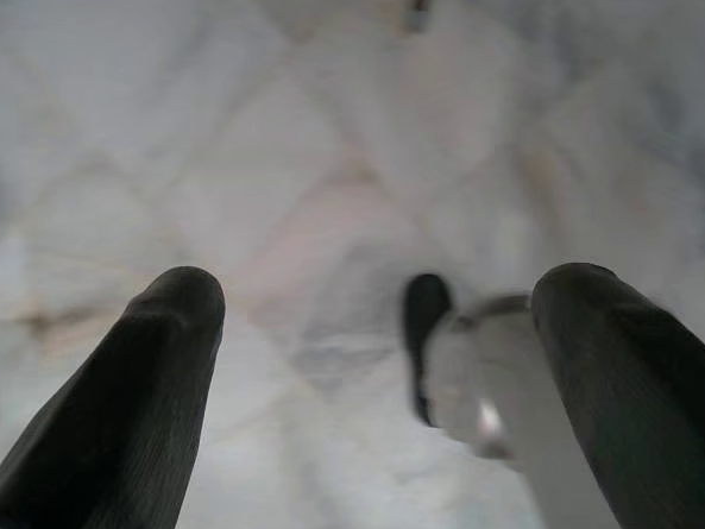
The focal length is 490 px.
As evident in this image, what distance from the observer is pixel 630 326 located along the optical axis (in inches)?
2.95

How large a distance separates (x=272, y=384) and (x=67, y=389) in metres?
0.573

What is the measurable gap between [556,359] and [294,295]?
1.758 feet

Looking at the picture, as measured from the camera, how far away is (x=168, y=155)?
61.5 cm

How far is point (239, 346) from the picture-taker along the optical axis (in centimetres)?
61.7

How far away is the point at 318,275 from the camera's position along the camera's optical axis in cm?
61.6

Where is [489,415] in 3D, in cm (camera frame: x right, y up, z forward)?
(6.0, -6.6, 21.3)

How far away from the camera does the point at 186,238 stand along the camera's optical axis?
0.613 metres

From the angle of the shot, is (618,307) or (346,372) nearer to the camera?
(618,307)

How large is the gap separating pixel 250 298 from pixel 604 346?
566mm

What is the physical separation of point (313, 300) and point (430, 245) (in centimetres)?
16.4

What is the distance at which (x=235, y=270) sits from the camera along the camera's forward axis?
615 mm

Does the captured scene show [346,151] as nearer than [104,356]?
No

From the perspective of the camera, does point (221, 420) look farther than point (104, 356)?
Yes

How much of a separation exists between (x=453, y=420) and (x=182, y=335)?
22.0 centimetres

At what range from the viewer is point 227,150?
612 millimetres

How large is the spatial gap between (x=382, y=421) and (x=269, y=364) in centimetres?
16.1

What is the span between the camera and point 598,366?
3.08 inches

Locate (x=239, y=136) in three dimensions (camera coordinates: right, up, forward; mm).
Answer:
(-143, 163, 612)

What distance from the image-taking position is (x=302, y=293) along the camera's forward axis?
616 millimetres

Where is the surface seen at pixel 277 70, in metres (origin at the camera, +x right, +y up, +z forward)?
(-0.095, 0.247, 0.614)
